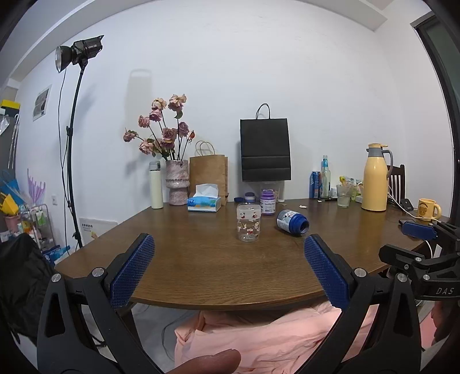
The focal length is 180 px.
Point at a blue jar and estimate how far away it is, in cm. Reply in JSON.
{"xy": [291, 221], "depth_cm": 46.8}
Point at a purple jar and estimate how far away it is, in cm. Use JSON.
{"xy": [267, 198], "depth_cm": 68.8}
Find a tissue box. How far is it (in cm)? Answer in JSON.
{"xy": [197, 203], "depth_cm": 76.1}
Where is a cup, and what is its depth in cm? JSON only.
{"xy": [344, 190], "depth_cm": 71.9}
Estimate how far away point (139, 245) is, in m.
0.088
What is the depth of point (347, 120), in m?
0.977
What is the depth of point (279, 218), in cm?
51.3
